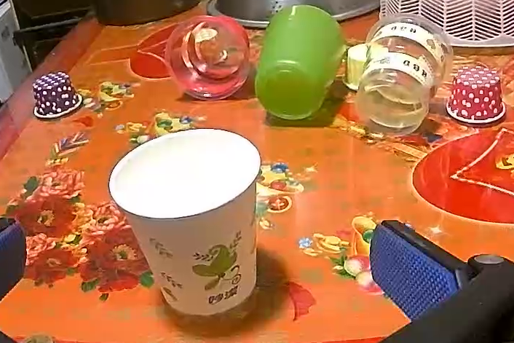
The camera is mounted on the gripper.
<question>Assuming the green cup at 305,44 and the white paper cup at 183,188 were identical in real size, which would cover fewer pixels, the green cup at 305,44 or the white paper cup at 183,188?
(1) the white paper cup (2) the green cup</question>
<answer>2</answer>
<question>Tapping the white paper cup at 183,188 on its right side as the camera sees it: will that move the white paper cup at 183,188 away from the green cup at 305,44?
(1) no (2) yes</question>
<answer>2</answer>
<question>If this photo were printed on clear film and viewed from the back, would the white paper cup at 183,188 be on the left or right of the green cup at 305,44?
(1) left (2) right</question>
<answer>2</answer>
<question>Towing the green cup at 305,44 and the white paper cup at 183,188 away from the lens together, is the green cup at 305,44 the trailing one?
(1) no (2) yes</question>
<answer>1</answer>
